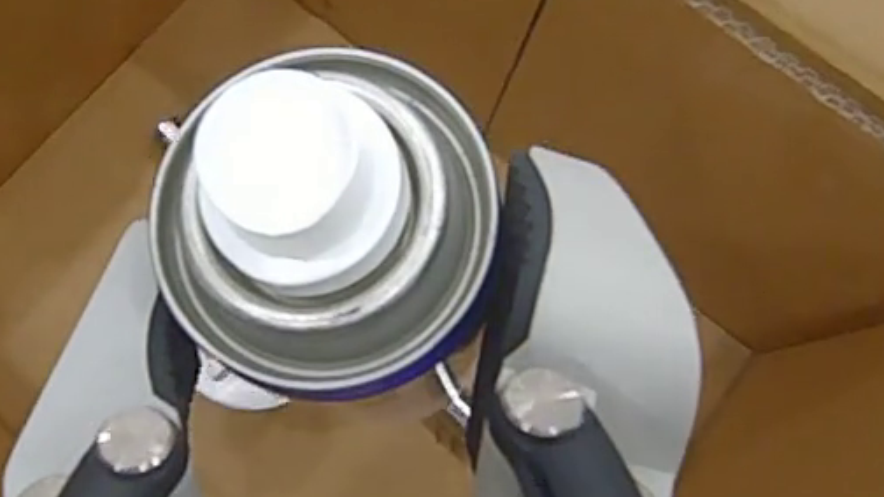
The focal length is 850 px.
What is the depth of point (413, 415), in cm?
33.3
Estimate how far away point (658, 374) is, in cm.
9.1
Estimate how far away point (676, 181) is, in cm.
28.1
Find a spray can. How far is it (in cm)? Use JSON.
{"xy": [321, 243], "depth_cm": 9.5}
